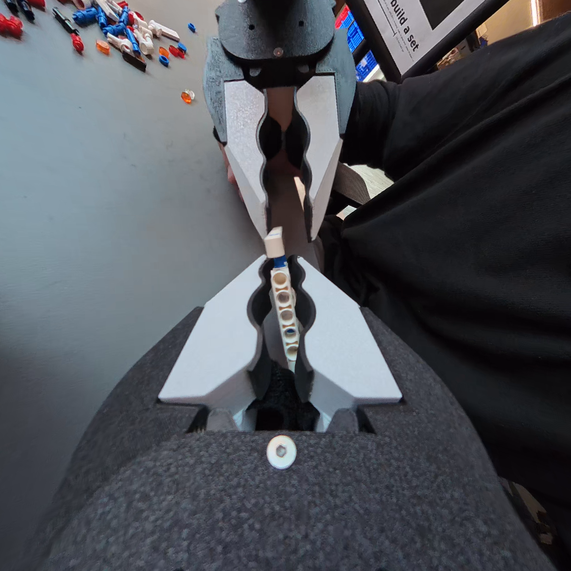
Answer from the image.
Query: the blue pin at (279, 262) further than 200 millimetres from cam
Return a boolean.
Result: False
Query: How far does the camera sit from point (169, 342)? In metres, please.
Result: 0.08 metres.
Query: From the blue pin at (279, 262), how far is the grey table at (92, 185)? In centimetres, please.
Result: 12 centimetres.
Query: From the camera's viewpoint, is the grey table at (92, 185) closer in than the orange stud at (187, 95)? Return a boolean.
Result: True
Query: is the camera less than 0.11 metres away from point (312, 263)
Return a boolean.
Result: False
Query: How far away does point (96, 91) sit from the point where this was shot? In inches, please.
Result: 6 inches.
